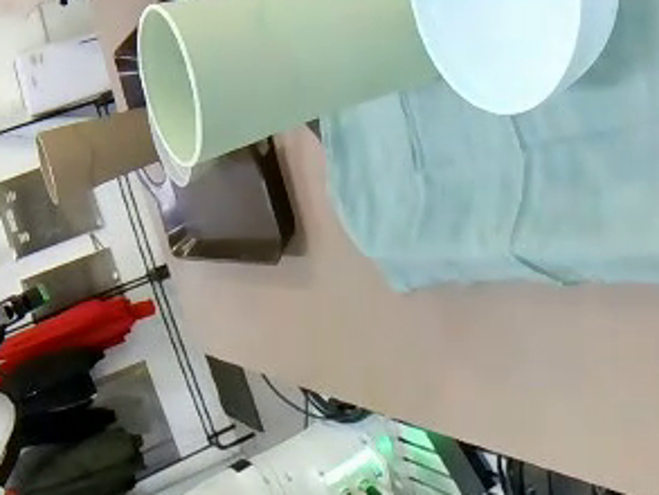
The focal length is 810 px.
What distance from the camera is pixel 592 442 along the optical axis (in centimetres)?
46.7

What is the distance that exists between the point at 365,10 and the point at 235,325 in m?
0.65

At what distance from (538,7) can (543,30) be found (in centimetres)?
1.1

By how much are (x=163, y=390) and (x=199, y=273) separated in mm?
3769

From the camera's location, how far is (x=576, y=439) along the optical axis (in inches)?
18.92

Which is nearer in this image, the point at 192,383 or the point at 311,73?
the point at 311,73

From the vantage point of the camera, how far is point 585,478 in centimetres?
48.3

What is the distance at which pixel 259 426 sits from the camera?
4.57 meters

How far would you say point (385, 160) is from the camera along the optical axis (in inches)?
21.86

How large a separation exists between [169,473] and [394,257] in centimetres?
449.2

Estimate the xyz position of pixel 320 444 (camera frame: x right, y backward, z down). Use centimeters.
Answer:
(-1.5, -111.0, 27.1)

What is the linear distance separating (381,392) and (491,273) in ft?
0.85

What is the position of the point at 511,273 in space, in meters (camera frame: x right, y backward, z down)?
(0.105, -0.467, 0.014)

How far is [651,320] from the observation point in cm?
39.7

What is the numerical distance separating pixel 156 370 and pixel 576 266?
14.670ft

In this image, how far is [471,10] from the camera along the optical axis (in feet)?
1.22

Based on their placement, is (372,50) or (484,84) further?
(372,50)

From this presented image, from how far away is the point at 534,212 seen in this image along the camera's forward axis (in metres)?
0.42

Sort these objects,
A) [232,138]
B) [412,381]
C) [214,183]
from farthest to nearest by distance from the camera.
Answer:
[214,183] → [412,381] → [232,138]

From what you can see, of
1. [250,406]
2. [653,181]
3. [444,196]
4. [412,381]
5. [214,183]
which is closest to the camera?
[653,181]

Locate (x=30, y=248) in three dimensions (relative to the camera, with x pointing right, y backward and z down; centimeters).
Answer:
(-160.5, -420.6, -3.5)

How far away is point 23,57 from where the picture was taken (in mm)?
4026

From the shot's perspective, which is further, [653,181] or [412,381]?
[412,381]
